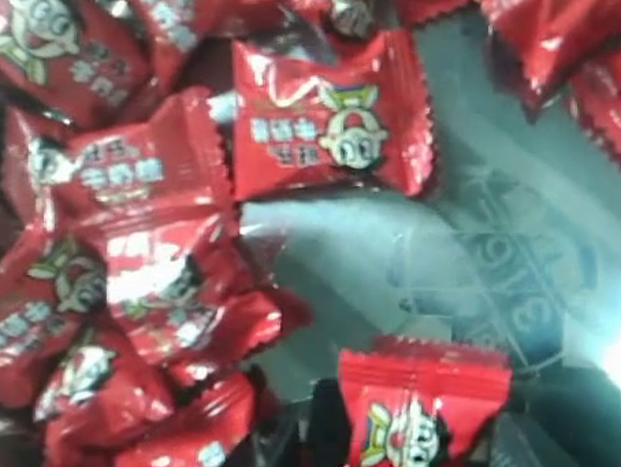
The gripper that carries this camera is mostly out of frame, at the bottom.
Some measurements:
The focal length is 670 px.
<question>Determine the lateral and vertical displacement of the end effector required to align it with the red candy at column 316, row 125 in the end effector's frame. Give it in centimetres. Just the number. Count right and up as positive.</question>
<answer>-1.4, 5.6</answer>
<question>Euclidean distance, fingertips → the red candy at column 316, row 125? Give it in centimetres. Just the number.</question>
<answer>6.2</answer>
